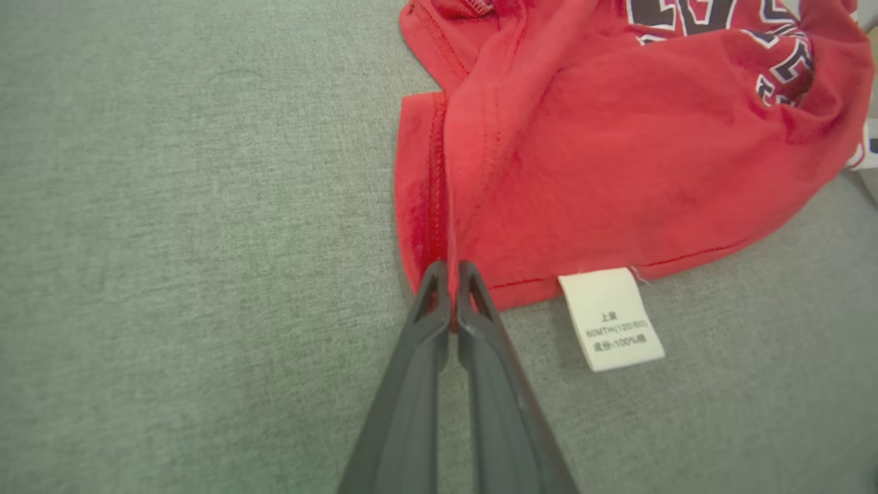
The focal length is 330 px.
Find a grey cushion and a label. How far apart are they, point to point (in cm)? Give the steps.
Grey cushion: at (202, 293), depth ≈ 9.9 cm
Label: at (617, 335), depth ≈ 10.4 cm
Difference in the image plane ≈ 13.0 cm
Depth difference = 10.4 - 9.9 = 0.5 cm
Total distance = sqrt(difference in the image plane^2 + depth difference^2) = sqrt(13.0^2 + 0.5^2) = 13.0 cm
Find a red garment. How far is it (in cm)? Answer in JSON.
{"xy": [623, 143], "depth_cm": 14.4}
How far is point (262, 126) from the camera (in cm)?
12.9
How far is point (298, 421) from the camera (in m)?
0.092
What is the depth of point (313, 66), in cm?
15.0
